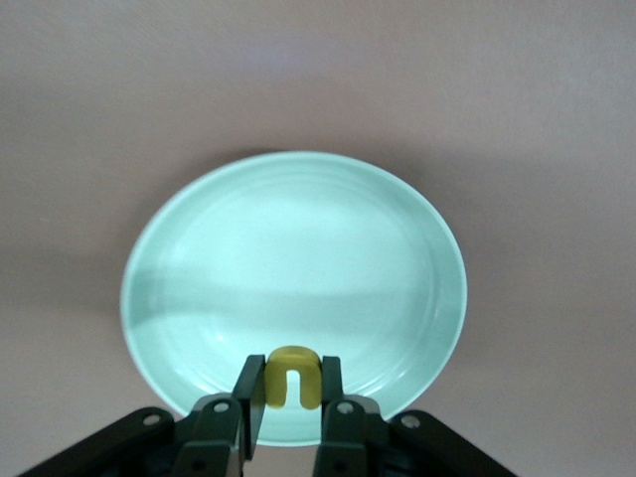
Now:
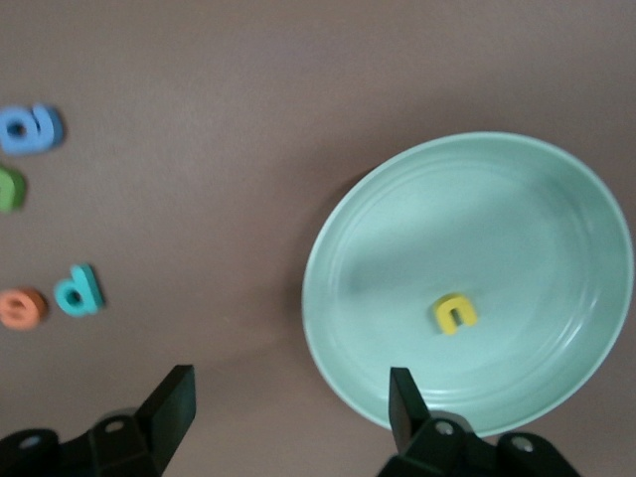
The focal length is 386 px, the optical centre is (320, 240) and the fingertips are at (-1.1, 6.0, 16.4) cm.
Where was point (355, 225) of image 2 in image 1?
[236, 195]
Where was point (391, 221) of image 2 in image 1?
[274, 210]
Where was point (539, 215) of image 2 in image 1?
[406, 274]
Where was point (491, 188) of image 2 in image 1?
[379, 229]
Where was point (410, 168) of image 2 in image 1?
[317, 171]
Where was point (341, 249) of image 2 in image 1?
[210, 212]
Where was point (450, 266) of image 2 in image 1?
[307, 281]
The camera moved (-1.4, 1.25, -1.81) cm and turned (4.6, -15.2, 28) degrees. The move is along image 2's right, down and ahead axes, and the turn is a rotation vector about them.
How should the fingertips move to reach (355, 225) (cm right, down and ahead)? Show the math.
Same point in image 1: (236, 195)
Lens distortion: small
Without the rotation = (236, 195) rotated by (-4.6, 15.2, -28) degrees = (332, 245)
Parallax in x = 332 - 355 = -23 px
Pixels from centre = 332 - 320 = 12 px
Depth = (focal length × move right - pixels from centre × move ahead) / parallax = (386 × (-1.4) - 12 × (-1.81)) / (-23) = (-540.4 - (-21.72)) / (-23) = -518.68 / (-23) = 22.6 cm
Right of the camera = (x - centre x) × depth / focal length = (355 - 320) × 22.6 / 386 = 2.0 cm
Down from the camera = (y - centre y) × depth / focal length = (225 - 240) × 22.6 / 386 = -0.9 cm
Offset = (right, down, depth) - fingertips = (2.0, -0.9, 22.6) - (-1.1, 6.0, 16.4) = (3.1, -6.9, 6.2) cm
If I closed now, would that point be between the fingertips? no
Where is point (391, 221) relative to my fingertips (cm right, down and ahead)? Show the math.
Same point in image 1: (274, 210)
Lens distortion: small
Without the rotation = (274, 210) rotated by (-4.6, 15.2, -28) degrees = (372, 240)
Parallax in x = 372 - 391 = -19 px
Pixels from centre = 372 - 320 = 52 px
Depth = (focal length × move right - pixels from centre × move ahead) / parallax = (386 × (-1.4) - 52 × (-1.81)) / (-19) = (-540.4 - (-94.12)) / (-19) = -446.28 / (-19) = 23.5 cm
Right of the camera = (x - centre x) × depth / focal length = (391 - 320) × 23.5 / 386 = 4.3 cm
Down from the camera = (y - centre y) × depth / focal length = (221 - 240) × 23.5 / 386 = -1.2 cm
Offset = (right, down, depth) - fingertips = (4.3, -1.2, 23.5) - (-1.1, 6.0, 16.4) = (5.4, -7.2, 7.1) cm
If I closed now, would that point be between the fingertips? no
